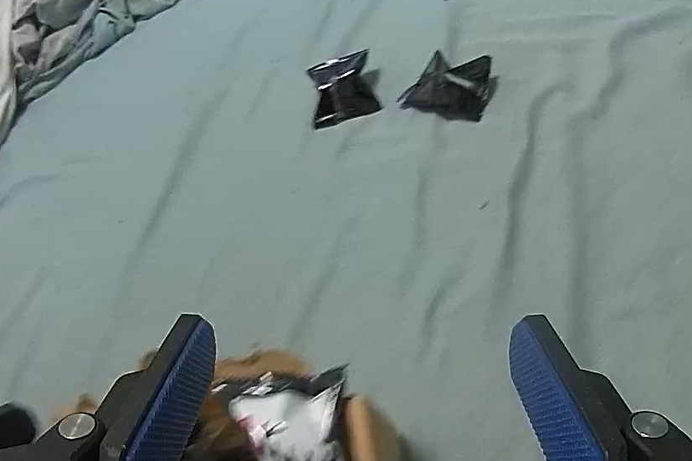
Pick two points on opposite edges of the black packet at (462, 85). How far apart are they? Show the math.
True size ≈ 5.8 cm
Endpoints: (417, 80), (491, 89)
Apparent size = sqrt((491 - 417)^2 + (89 - 80)^2) = 75 px
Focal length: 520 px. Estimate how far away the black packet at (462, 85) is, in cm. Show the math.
Depth = focal length * true size / apparent size = 520 * 5.8 / 75 = 40.2 cm
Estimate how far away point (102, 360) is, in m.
0.321
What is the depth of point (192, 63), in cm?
55.7
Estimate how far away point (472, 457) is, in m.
0.226
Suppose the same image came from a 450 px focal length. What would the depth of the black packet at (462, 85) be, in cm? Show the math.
Depth = focal length * true size / apparent size = 450 * 5.8 / 75 = 34.8 cm
